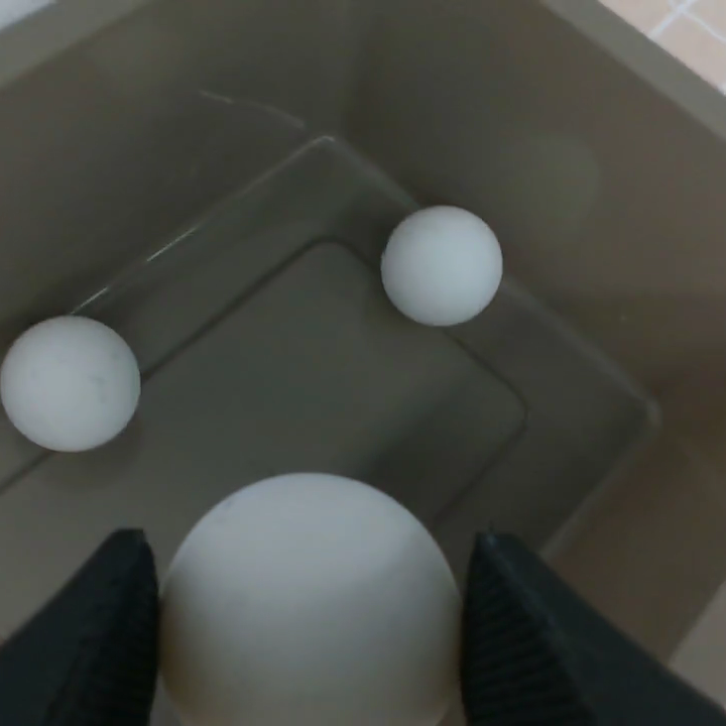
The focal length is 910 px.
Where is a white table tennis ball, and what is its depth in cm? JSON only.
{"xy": [71, 374], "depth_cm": 26.6}
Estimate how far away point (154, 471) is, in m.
0.29
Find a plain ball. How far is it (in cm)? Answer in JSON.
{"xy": [443, 258], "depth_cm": 30.3}
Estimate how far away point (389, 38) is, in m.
0.32
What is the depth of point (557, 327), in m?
0.33
